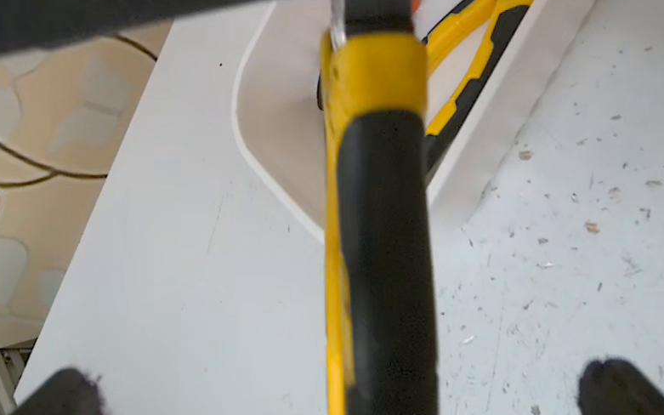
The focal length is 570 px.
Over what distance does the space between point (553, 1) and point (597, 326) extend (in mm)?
132

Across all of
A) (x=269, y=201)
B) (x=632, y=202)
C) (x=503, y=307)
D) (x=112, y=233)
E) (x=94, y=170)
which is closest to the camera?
(x=632, y=202)

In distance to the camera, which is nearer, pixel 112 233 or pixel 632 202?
pixel 632 202

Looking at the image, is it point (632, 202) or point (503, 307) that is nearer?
point (632, 202)

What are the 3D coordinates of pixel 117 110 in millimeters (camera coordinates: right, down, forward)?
(-227, -98, 599)

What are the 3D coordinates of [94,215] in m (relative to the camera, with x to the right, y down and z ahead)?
(-0.226, 0.003, 0.558)

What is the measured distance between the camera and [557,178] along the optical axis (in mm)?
279

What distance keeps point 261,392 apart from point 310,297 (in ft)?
0.210

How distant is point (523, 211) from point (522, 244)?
0.049 feet

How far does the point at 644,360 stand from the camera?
0.824ft

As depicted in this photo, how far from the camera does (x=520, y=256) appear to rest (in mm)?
288

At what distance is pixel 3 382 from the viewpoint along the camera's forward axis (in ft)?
1.969

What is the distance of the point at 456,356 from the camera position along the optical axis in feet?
0.996

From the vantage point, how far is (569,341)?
0.270m

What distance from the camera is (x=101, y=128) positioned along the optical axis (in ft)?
1.962

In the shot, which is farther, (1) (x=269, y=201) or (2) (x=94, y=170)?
(2) (x=94, y=170)

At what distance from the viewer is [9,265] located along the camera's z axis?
60.4 cm

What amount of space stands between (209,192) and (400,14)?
0.369 metres

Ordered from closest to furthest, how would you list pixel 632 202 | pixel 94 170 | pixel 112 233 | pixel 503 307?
pixel 632 202 < pixel 503 307 < pixel 112 233 < pixel 94 170

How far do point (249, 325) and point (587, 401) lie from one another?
1.026 feet

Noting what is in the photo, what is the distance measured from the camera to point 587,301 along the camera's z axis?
26.7 centimetres

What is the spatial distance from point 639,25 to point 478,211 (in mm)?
114

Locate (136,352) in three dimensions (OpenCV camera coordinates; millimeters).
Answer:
(-153, 100, 479)
